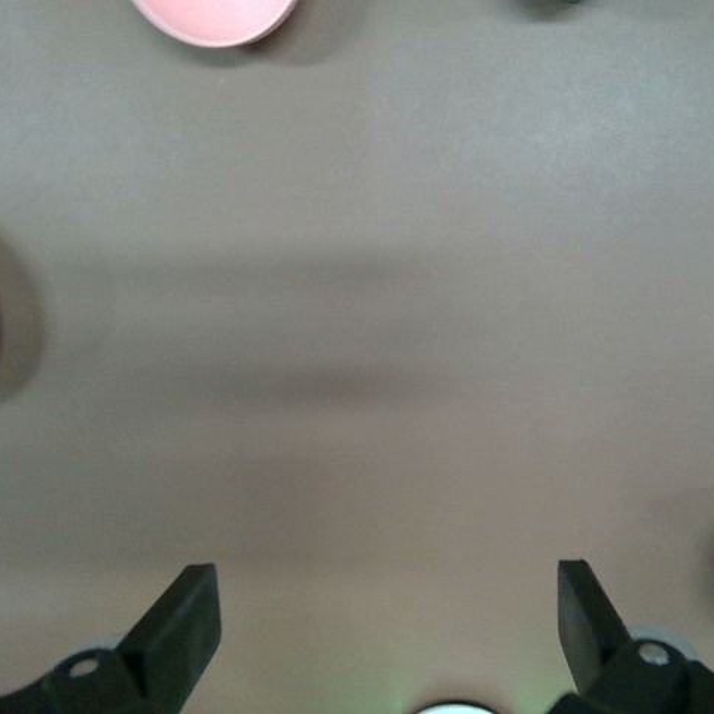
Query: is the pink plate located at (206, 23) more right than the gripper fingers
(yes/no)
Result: no
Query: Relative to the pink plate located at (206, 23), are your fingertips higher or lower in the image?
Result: lower
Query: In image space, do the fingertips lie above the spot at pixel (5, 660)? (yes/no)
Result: yes
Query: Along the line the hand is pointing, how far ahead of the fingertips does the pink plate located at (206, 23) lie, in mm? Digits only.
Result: 294
